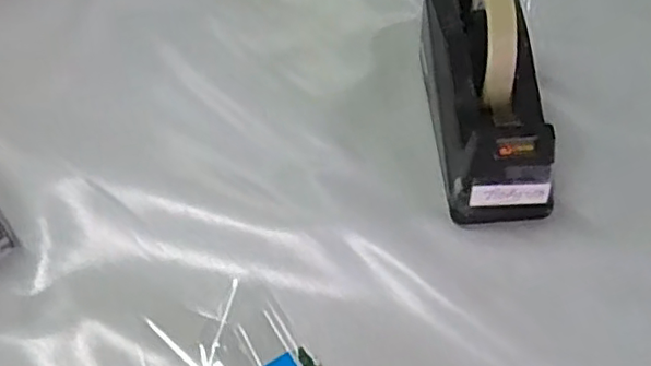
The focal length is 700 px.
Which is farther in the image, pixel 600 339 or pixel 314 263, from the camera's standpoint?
pixel 314 263

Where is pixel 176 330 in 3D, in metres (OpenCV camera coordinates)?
(-0.100, 0.099, 0.478)

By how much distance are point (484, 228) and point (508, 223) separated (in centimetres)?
2.0

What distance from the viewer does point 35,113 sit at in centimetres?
64.0

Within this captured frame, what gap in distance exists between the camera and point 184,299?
19.60 inches

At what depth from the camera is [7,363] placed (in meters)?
0.465

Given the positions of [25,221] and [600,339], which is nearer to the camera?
[600,339]

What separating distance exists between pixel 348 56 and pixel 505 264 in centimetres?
25.6

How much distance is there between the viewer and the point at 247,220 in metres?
0.559

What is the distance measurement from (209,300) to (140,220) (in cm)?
10.5

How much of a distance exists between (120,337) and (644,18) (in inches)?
24.52

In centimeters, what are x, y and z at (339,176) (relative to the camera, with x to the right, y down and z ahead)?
(1.1, -0.5, 56.8)

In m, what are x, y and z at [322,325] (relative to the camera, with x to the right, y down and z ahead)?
(-0.002, 0.098, 0.485)

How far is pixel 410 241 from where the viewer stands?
52.1 centimetres

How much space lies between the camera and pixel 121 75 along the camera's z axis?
2.189 feet

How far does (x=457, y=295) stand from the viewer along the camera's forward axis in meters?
0.493

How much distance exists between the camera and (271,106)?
24.69 inches

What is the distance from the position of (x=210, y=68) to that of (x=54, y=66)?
0.150 m

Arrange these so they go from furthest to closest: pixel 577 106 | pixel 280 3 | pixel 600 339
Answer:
pixel 280 3
pixel 577 106
pixel 600 339

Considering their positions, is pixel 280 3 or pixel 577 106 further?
pixel 280 3

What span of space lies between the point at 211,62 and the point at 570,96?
0.341m

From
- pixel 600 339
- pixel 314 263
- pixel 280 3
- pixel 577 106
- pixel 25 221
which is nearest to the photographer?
pixel 600 339

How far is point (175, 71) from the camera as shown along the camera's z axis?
66.8 cm
